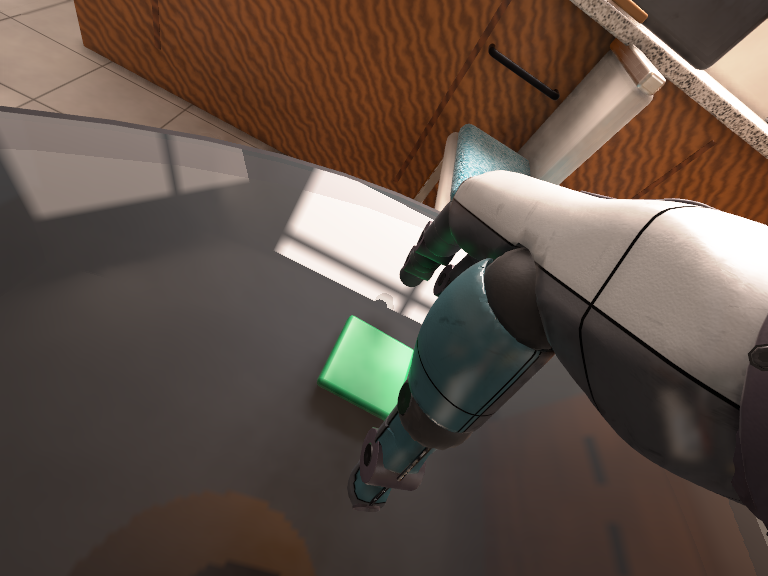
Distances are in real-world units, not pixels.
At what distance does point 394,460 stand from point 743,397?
11.4cm

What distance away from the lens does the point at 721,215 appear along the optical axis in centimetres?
6.7

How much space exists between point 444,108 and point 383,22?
314mm

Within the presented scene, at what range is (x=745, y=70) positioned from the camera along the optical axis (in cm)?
159.9

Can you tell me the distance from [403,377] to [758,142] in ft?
4.531

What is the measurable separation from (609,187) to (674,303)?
1488 millimetres

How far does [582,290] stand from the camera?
0.245 feet

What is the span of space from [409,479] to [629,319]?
0.116 m

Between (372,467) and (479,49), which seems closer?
(372,467)

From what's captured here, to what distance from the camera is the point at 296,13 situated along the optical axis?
1.049 m

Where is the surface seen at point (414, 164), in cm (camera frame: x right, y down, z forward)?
(12.1, -49.2, 135.3)

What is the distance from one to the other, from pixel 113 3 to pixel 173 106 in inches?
12.52

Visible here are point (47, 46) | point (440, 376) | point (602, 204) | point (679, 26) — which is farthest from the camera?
point (47, 46)

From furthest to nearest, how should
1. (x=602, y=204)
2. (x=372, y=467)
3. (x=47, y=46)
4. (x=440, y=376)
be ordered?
(x=47, y=46)
(x=372, y=467)
(x=440, y=376)
(x=602, y=204)

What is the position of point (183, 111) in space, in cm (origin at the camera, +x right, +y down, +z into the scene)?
(-77.4, -68.2, 131.3)

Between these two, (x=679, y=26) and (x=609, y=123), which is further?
(x=679, y=26)

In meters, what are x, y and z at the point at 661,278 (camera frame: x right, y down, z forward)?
(0.052, -0.002, 0.063)

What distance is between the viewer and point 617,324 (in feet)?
0.217

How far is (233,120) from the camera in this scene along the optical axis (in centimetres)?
136.6

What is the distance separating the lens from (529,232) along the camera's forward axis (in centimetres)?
9.5

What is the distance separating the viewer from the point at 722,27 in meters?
1.006

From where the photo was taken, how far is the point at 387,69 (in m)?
1.116

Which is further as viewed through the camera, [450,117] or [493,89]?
[450,117]
